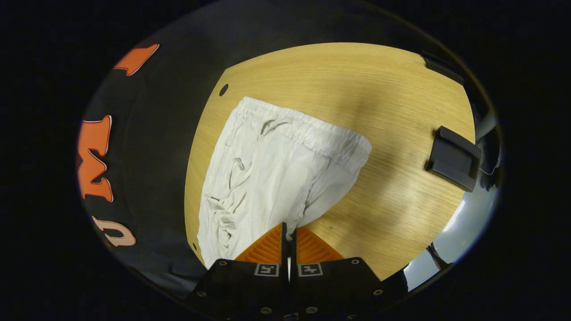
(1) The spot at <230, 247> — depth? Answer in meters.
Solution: The camera sees the spot at <230, 247> at a depth of 0.268 m.
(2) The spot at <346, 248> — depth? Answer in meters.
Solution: The camera sees the spot at <346, 248> at a depth of 0.143 m.
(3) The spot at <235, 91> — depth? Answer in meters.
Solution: The camera sees the spot at <235, 91> at a depth of 0.345 m.
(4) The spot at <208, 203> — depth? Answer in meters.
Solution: The camera sees the spot at <208, 203> at a depth of 0.322 m.
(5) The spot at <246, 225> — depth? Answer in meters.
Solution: The camera sees the spot at <246, 225> at a depth of 0.229 m.
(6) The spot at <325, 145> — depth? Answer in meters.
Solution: The camera sees the spot at <325, 145> at a depth of 0.164 m.
